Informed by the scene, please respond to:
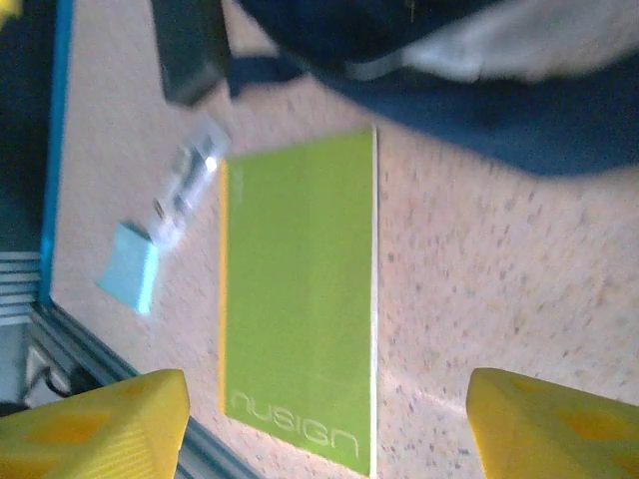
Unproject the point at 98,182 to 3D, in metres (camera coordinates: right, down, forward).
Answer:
(-0.282, -0.078, 0.491)

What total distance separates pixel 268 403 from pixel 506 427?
242 millimetres

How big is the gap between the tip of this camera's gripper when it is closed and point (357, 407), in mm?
164

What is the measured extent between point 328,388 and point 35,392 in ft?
2.01

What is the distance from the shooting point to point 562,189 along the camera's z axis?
17.7cm

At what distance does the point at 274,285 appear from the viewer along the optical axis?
0.29 meters

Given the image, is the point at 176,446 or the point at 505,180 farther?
the point at 505,180

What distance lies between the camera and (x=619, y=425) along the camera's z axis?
0.07 m

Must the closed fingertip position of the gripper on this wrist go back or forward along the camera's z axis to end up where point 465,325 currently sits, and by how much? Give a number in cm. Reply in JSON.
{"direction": "forward", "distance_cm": 11.1}

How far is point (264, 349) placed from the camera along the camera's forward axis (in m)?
0.29

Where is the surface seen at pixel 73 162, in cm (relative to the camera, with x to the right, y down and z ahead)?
(-35.0, -11.5, 54.7)

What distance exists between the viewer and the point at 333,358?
253mm

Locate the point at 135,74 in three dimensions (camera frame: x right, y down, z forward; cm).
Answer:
(-20.7, -18.9, 43.2)

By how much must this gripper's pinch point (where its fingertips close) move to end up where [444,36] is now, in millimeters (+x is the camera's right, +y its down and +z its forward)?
(46, -114, 56)

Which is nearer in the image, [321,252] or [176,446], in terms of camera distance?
[176,446]

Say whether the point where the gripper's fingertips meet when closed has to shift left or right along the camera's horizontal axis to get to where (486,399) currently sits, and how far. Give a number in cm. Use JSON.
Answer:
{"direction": "right", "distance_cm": 3.4}

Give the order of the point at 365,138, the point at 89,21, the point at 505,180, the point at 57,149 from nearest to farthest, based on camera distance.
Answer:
the point at 505,180, the point at 365,138, the point at 89,21, the point at 57,149

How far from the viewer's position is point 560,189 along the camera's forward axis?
0.18 meters

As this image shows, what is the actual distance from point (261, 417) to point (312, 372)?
0.07m

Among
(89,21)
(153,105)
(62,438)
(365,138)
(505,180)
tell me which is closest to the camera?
(62,438)

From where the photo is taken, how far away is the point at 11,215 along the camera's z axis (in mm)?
615

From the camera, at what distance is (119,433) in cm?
6.5

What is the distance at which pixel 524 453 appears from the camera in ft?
0.23

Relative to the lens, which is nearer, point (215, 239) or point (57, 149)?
point (215, 239)

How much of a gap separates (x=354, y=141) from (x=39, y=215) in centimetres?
63.2

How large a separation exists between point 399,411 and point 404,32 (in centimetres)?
19.6

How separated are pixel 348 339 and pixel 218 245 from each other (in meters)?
0.15
